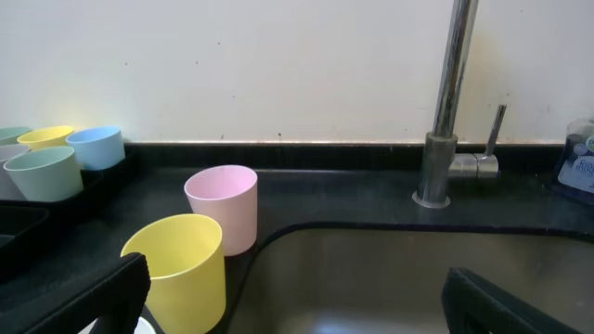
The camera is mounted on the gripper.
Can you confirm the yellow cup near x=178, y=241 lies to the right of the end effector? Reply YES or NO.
NO
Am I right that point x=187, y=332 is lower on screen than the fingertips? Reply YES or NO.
YES
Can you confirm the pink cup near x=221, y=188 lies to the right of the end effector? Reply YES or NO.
NO
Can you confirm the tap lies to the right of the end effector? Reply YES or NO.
YES
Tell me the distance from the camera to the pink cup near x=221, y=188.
13.7 in
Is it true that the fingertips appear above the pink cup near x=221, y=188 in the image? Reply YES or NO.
NO
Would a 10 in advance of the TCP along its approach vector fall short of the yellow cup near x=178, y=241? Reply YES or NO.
NO
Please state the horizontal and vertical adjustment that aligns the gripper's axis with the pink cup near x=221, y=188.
3.5 in to the left and 4.2 in down
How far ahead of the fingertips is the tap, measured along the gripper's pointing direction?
10.7 in
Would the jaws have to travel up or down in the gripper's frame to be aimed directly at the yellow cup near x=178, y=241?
down
